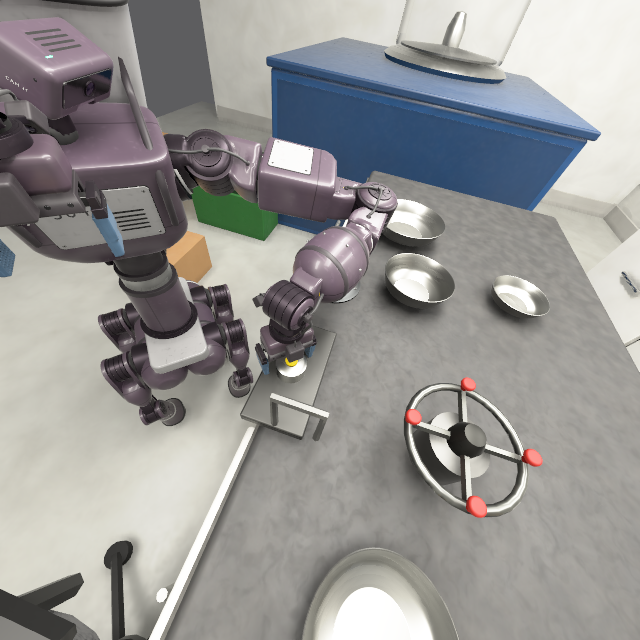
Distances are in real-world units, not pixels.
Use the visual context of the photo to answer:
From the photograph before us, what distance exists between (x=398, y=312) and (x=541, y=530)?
1.823 feet

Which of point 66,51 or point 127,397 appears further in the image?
point 127,397

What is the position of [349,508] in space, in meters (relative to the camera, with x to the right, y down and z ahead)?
(0.055, 0.349, 0.487)

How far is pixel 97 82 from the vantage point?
1.321 ft

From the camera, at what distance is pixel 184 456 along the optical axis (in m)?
1.246

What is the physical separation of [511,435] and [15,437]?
1.926m

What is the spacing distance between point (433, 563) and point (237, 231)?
7.922 ft

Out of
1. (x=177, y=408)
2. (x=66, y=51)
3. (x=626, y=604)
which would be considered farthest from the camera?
(x=177, y=408)

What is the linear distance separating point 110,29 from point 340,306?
0.700m

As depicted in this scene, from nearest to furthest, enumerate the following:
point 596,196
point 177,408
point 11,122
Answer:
point 11,122 → point 177,408 → point 596,196

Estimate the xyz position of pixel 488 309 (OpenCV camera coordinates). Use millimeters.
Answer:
(557, -35, 868)

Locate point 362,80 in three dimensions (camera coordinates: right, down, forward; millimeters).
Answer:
(254, -1431, 1569)

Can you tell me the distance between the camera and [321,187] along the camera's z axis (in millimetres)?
561

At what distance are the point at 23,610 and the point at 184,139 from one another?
0.800 meters

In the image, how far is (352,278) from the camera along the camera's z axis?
477 mm

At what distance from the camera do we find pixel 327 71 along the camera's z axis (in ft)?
5.205

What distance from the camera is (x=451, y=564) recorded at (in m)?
0.455

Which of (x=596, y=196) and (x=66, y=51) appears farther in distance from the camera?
(x=596, y=196)

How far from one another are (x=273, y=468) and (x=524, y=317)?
85.2 cm

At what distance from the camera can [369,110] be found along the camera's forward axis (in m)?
1.675

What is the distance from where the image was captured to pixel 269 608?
397mm

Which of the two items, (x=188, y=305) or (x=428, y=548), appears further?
(x=188, y=305)

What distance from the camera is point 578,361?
77.6 centimetres
